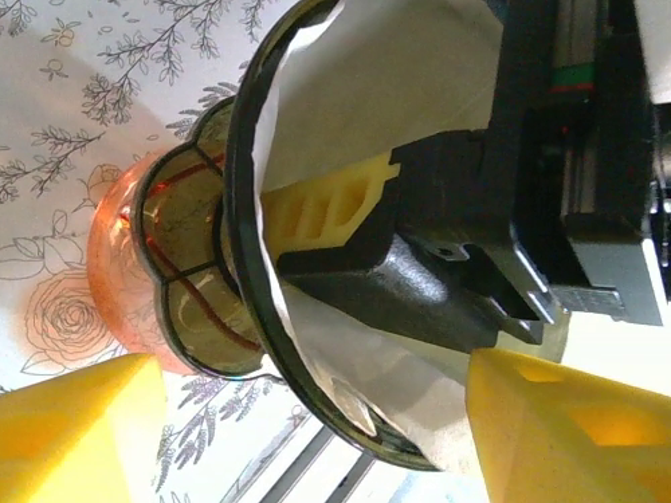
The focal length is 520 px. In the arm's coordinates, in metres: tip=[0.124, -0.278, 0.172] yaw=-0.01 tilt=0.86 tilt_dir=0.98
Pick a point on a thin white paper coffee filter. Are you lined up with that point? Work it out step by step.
Thin white paper coffee filter: pixel (395, 62)
Where the gripper would land if it went straight down: (315, 374)
Gap right in the image ≈ 0.022 m
Gap up in the image ≈ 0.065 m
Image right, in the arm's axes = (cos(yaw), sin(yaw)) = (cos(-0.01), sin(-0.01)) = (1.000, -0.010)
Image up, in the arm's axes = (-sin(yaw), cos(yaw)) = (0.010, 1.000)
Move = gap right × image right + gap up × image up = 0.022 × (1.000, -0.010) + 0.065 × (0.010, 1.000) = (0.023, 0.065) m
Target = tip + move = (0.124, -0.278) + (0.023, 0.065) = (0.147, -0.213) m
Distance to move = √(0.023² + 0.065²) = 0.069 m
Lined up (within 0.02 m)? 0.069 ≥ 0.02, so no
